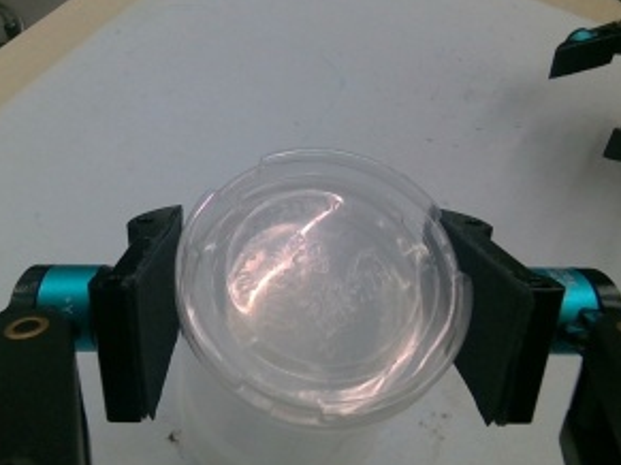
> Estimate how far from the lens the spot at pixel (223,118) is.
Approx. 0.340 m.
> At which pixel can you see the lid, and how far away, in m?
(321,282), 0.094 m
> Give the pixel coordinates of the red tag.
No red tag in this image.
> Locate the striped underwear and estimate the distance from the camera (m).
Not found.
